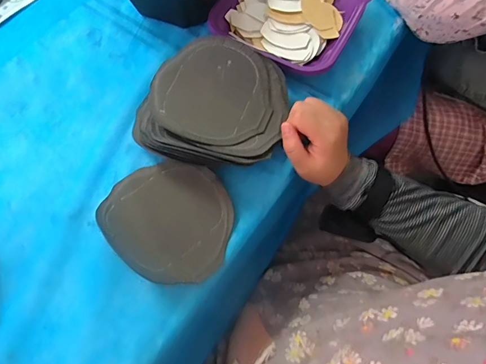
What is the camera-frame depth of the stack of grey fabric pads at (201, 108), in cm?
44.6
